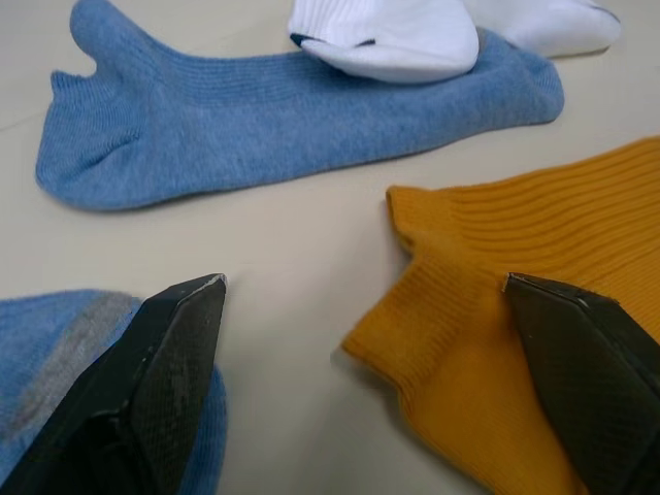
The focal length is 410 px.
the camera and the surface at 112,354 less than 100 millimetres apart?
(a) No
(b) Yes
b

Please tell me the depth of the surface at 438,230 as seen from the camera.
(a) 194 millimetres
(b) 324 millimetres
(c) 69 millimetres
(d) 116 millimetres
d

Along the viewing direction, how far away is the surface at 200,223?
(a) 217 millimetres
(b) 122 millimetres
b

Could you tell me how far apart the surface at 112,354 and the surface at 227,298 really are?
(a) 64 millimetres
(b) 44 millimetres
b

How far away does the surface at 227,298 sit from the point where this was shot?
(a) 362 millimetres
(b) 240 millimetres
(c) 106 millimetres
(d) 160 millimetres
c

Which object lies further away from the lens, the surface at 358,460 or the surface at 399,94?
(a) the surface at 399,94
(b) the surface at 358,460
a

How far do you reckon the surface at 391,225 is from the surface at 358,460?
(a) 64 millimetres
(b) 135 millimetres
a

